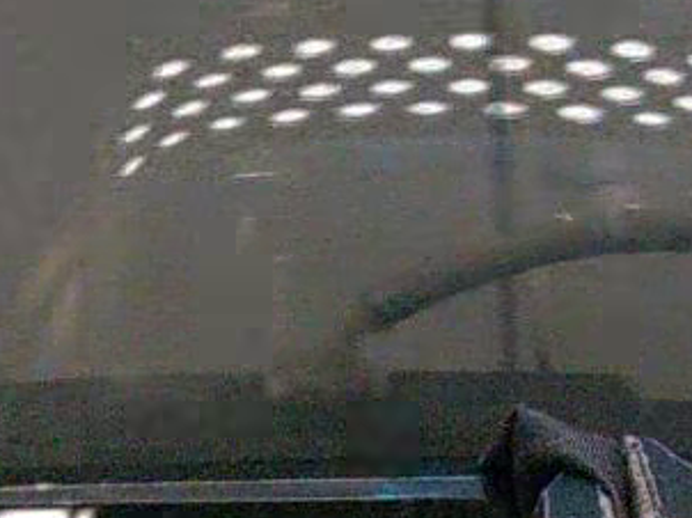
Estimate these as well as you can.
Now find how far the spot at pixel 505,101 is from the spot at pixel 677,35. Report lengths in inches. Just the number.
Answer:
2.2
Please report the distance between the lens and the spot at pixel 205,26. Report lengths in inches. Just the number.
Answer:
11.0
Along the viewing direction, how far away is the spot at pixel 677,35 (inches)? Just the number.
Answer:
10.9
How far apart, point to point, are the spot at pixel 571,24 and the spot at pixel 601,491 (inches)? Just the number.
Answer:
8.6
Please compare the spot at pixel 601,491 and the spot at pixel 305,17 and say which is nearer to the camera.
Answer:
spot at pixel 601,491
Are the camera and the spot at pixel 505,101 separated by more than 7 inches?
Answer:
Yep.
